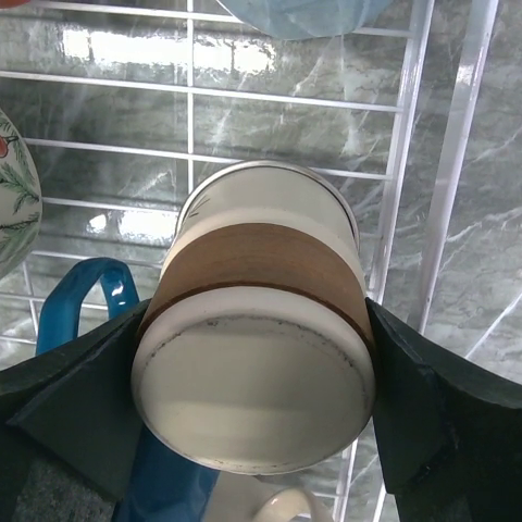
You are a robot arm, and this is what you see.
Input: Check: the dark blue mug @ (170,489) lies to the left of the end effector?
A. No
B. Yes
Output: B.
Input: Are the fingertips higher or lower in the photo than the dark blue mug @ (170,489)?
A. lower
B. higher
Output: B.
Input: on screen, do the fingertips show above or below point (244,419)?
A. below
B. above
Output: B.
